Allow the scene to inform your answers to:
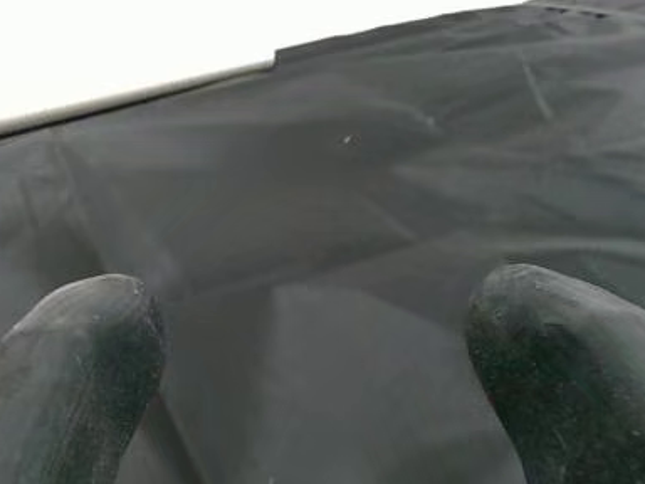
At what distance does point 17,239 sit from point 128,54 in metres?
0.24

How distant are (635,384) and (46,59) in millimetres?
515

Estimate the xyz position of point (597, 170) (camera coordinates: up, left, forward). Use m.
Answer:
(0.034, -0.131, 0.341)

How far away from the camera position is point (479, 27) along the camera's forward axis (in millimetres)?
602

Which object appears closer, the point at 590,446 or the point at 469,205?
the point at 590,446

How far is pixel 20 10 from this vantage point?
1.569 ft

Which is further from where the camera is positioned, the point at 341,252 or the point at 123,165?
the point at 123,165

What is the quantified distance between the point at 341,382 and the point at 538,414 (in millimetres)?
144

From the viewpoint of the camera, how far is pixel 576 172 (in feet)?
1.12

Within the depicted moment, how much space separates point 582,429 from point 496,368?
0.02m

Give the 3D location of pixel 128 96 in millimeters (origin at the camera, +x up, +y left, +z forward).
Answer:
(109, 145, 500)

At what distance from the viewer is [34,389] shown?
6.3 cm

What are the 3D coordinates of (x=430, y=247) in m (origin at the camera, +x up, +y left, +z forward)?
(-0.002, -0.046, 0.299)

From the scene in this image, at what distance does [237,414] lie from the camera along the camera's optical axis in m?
0.21

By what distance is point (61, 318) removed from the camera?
0.07 metres

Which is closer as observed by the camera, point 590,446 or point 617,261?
point 590,446

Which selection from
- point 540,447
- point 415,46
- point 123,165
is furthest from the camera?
point 415,46

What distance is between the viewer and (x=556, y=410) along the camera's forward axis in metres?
0.08

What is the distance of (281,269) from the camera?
291 mm

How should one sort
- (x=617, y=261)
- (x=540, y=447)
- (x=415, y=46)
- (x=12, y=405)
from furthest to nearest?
(x=415, y=46) → (x=617, y=261) → (x=540, y=447) → (x=12, y=405)

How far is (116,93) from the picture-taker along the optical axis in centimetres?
50.1

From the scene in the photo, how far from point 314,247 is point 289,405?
4.12 inches

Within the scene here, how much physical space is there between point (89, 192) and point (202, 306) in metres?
0.15
